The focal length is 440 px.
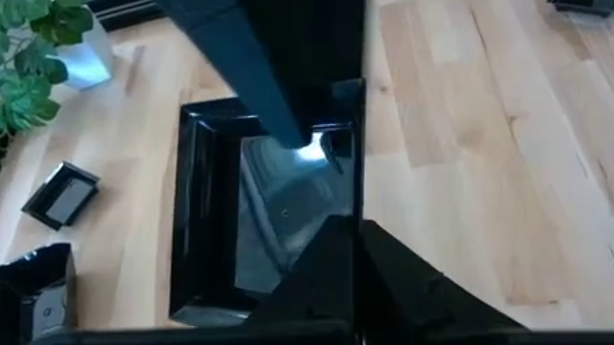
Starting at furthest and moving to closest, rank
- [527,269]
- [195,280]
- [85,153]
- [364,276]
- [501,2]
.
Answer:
1. [85,153]
2. [501,2]
3. [527,269]
4. [195,280]
5. [364,276]

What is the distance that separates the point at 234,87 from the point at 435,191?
0.284 meters

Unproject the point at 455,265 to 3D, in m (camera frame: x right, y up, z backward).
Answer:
(0.109, -0.068, -0.322)

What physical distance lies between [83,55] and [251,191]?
0.461 meters

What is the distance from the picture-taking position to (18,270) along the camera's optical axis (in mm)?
391

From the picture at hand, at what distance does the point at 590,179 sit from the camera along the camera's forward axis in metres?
0.328

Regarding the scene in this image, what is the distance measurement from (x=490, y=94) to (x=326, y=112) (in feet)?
1.070

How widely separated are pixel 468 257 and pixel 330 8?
26.9 centimetres

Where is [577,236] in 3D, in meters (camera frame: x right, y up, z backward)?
(0.193, -0.046, -0.309)

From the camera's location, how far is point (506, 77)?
1.302 feet

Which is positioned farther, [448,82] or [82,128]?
[82,128]

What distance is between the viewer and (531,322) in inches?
11.39

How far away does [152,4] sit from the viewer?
0.575 meters

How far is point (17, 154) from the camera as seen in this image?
514 millimetres

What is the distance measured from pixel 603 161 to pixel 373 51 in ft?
0.771

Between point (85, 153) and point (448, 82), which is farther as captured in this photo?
point (85, 153)

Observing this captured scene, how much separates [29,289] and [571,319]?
1.424 feet

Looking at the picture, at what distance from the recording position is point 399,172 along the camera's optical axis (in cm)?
37.4

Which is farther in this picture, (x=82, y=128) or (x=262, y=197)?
(x=82, y=128)

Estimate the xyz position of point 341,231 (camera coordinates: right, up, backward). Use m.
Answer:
(0.008, -0.013, -0.096)

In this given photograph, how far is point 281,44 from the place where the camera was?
91mm

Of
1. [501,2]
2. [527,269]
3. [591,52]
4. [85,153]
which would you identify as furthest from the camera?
[85,153]

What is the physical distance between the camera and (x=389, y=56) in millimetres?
446
